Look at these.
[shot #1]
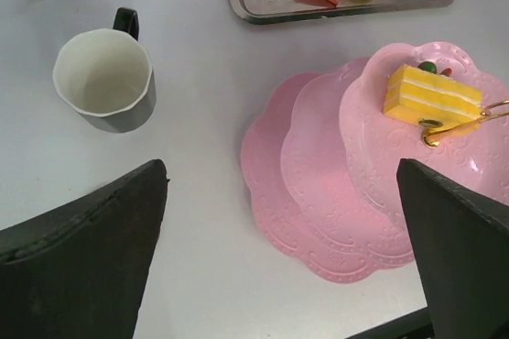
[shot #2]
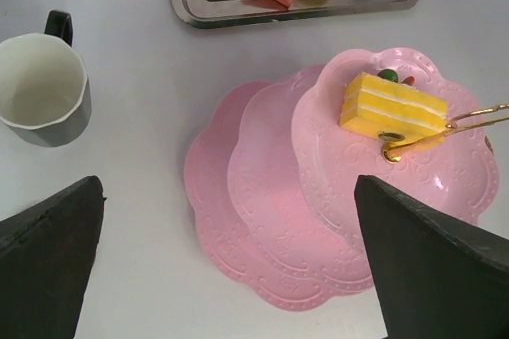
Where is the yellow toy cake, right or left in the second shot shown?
right
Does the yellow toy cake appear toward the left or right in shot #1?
right
